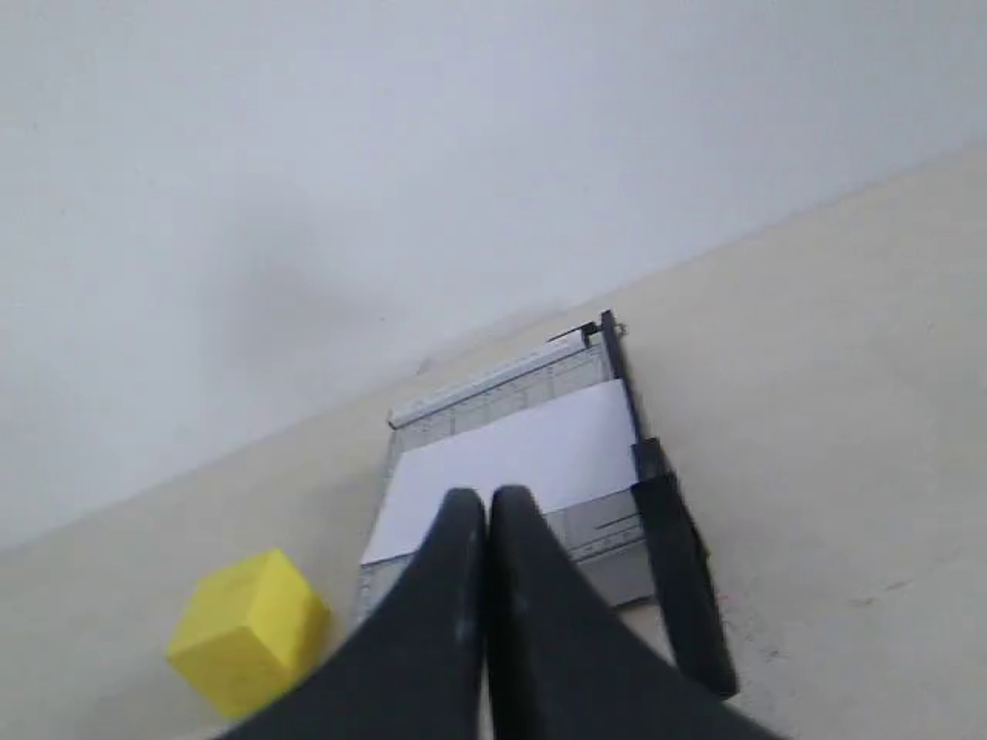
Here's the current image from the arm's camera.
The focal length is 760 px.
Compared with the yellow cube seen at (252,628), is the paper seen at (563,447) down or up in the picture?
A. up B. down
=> A
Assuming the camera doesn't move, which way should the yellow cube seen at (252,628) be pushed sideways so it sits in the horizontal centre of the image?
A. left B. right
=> B
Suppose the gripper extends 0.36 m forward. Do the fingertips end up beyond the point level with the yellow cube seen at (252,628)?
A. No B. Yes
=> B
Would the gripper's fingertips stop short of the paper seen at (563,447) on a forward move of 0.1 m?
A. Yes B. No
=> A
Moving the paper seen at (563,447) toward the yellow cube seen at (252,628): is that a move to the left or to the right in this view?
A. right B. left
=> B
